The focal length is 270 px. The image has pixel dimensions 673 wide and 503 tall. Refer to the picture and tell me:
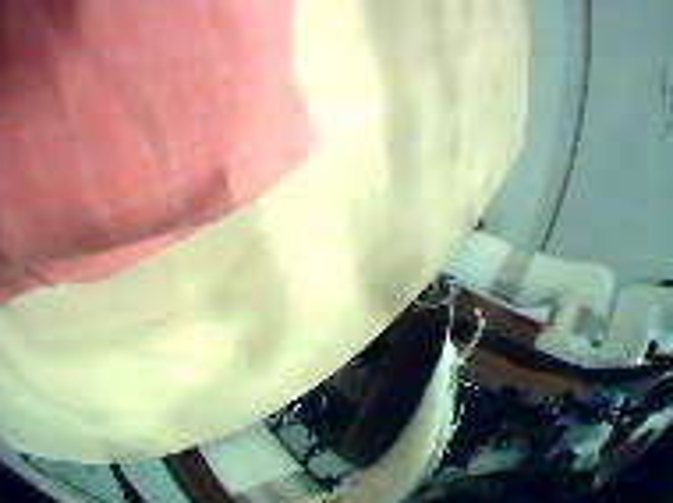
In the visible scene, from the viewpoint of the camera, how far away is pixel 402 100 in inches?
6.86

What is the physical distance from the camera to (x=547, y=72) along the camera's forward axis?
69.2 cm

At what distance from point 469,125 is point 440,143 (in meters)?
0.074

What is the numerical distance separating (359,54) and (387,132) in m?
0.066

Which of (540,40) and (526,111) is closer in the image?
(526,111)

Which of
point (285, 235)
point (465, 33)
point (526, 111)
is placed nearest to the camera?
point (285, 235)

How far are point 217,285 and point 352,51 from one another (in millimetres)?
156

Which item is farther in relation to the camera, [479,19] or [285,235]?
[479,19]

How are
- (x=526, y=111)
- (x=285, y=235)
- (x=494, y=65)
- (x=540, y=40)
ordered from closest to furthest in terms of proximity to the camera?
(x=285, y=235), (x=494, y=65), (x=526, y=111), (x=540, y=40)

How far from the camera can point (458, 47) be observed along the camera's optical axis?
7.76 inches

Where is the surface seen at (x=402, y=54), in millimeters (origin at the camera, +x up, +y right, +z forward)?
(129, 51, 150)

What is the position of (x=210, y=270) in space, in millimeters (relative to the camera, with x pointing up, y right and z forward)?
(-15, -65, 147)

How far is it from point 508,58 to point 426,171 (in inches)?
11.36

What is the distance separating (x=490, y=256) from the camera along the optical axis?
1.460ft

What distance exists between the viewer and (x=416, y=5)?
0.440ft

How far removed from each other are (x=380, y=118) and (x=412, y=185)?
0.291 ft

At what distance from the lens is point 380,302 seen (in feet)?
1.050

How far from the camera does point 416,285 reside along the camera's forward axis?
1.234 ft

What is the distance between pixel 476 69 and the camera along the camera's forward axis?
0.242m

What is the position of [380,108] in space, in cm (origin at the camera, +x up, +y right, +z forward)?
(9.2, 3.2, 16.3)

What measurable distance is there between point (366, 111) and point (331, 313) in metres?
0.175

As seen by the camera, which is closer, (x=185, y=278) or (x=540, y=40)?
(x=185, y=278)

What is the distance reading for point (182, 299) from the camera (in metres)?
0.146
